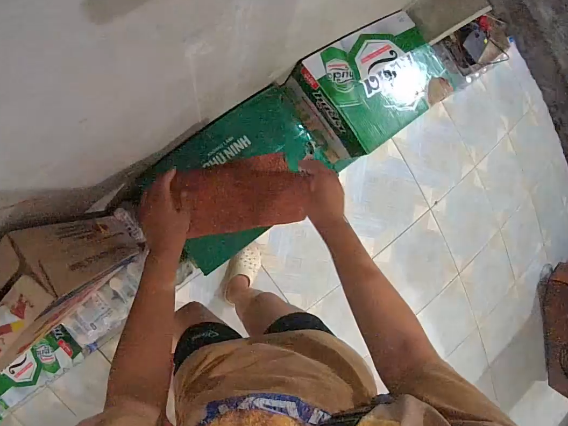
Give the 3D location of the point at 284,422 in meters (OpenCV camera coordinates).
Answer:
(0.006, 0.189, 0.256)

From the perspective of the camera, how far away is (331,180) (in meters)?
0.55

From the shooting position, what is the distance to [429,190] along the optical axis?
4.859 feet

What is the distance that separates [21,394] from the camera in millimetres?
625

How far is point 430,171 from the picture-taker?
4.919 feet

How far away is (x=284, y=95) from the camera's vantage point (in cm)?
73.0

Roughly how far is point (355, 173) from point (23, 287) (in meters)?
1.33

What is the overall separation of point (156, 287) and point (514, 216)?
76.35 inches

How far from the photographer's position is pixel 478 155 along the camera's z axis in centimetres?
154.0

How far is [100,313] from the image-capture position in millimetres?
657

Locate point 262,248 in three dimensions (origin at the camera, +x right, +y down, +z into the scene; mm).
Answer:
(-83, 140, 1279)

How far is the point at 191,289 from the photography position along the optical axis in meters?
1.24

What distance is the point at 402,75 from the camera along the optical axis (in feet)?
2.26

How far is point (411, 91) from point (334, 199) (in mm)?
372

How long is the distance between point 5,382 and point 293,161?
1023mm

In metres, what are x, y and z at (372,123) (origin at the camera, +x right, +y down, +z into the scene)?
(0.193, -0.195, 0.677)

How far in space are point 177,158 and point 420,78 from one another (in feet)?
1.94
